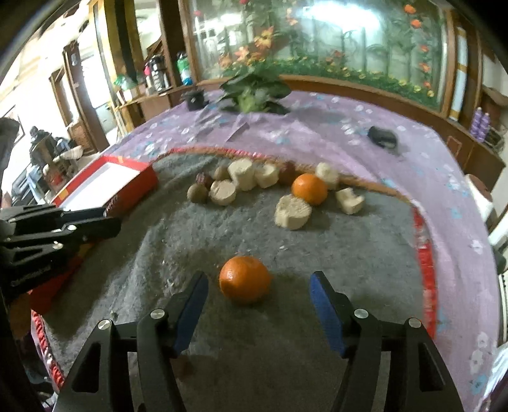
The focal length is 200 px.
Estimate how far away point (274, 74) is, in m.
0.315
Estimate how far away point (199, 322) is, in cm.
12.6
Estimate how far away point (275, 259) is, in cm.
15.6
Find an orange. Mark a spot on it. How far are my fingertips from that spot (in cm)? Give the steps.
Where the fingertips would meet: at (257, 279), depth ≈ 12.9 cm
Orange: at (244, 279), depth ≈ 11.7 cm
Ahead = object depth - fingertip depth = 11.7 - 12.9 = -1.2 cm
Right of the fingertips ≈ -0.8 cm
Down from the fingertips ≈ -0.3 cm
Total distance = √(ahead² + right² + down²) = √((-1.2)² + (-0.8)² + (-0.3)²) = 1.5 cm
